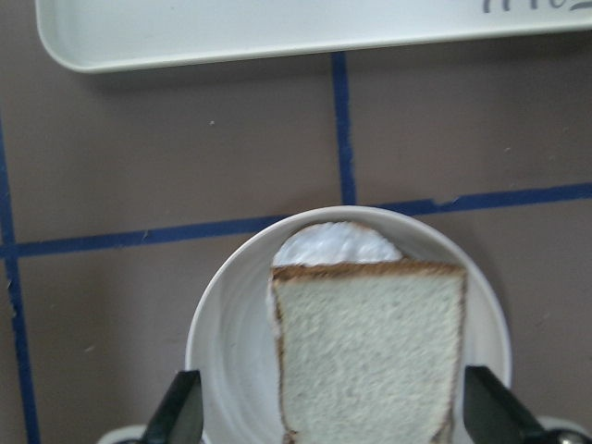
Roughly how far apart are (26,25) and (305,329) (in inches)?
10.93

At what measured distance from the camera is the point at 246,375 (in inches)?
11.33

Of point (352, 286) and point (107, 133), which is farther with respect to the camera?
point (107, 133)

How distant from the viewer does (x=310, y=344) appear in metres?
0.242

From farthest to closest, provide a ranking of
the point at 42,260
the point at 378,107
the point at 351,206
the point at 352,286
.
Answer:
1. the point at 42,260
2. the point at 378,107
3. the point at 351,206
4. the point at 352,286

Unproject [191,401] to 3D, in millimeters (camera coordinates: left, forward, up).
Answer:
(34, 131, -56)

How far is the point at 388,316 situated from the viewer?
0.238 meters

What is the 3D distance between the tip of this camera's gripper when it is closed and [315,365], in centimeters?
9.0

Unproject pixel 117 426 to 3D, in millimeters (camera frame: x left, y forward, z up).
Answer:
(131, 304, -148)

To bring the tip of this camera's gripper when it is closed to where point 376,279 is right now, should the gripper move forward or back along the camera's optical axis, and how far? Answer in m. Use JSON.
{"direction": "forward", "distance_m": 0.071}

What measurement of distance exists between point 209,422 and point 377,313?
132mm

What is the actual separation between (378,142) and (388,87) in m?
0.036

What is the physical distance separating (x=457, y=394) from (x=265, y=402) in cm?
12.6

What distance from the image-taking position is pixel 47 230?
0.980 feet

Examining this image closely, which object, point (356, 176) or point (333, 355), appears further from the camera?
point (356, 176)

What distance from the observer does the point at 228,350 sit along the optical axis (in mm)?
285

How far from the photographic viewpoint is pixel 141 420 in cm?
30.2

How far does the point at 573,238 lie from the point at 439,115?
4.62 inches

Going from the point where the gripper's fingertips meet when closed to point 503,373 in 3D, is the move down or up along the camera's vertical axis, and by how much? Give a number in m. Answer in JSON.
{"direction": "down", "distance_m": 0.034}

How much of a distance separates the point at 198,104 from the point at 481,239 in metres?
0.207

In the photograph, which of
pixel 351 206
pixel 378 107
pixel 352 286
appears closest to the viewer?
pixel 352 286

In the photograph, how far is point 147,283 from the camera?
29.6 centimetres

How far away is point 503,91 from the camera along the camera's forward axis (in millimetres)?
272

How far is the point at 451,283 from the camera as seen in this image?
0.237 m

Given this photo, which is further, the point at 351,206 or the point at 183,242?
the point at 183,242

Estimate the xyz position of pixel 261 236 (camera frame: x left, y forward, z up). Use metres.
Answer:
(0.024, 0.259, -0.010)

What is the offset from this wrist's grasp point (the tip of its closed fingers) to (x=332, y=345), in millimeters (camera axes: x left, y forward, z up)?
(-7, 83, -12)
